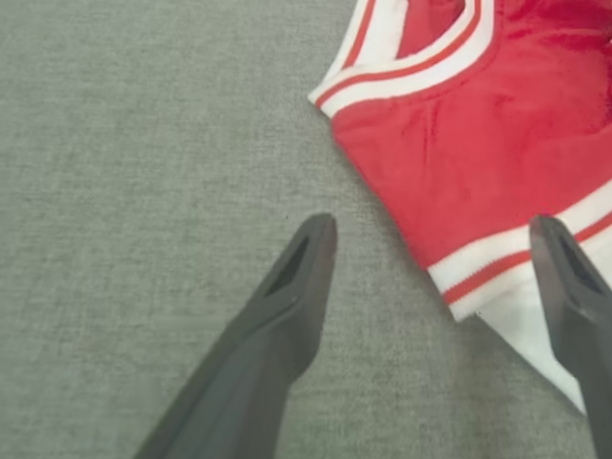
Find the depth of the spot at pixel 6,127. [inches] 6.7
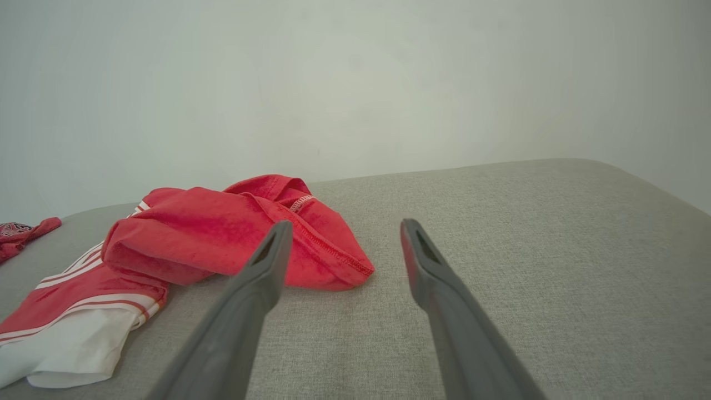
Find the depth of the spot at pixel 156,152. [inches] 25.5
